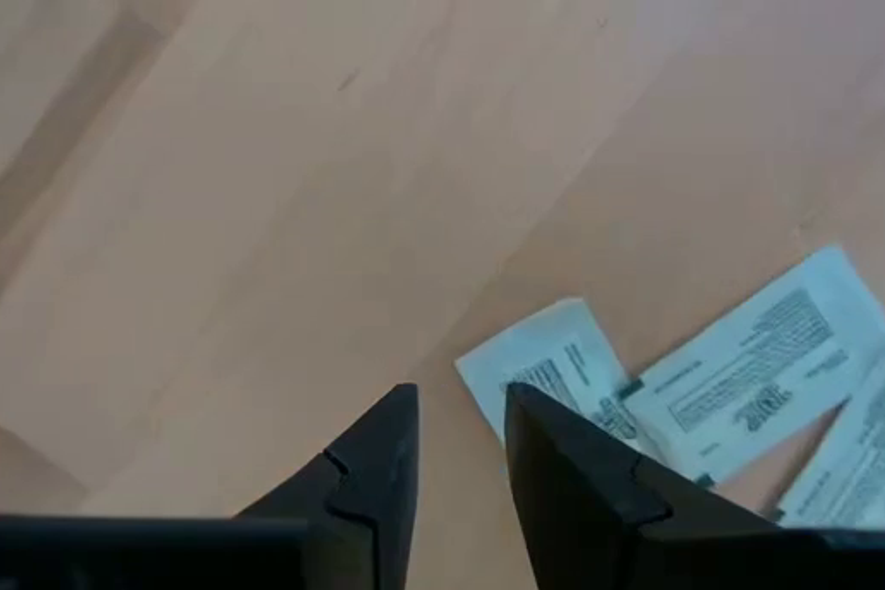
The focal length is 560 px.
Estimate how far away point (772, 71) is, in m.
0.126
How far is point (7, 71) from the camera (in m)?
0.127
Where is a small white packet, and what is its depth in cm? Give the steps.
Pixel: (776, 362)
Opposite edges: (659, 445), (872, 295)
Span in pixels = √((872 - 659)² + (445 - 295)²) = 261 px
Physical span ≈ 6.2 cm
Distance from the camera = focal length · physical span / span in pixels = 560 · 6.2 / 261 = 13.3 cm
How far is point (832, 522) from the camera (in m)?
0.139
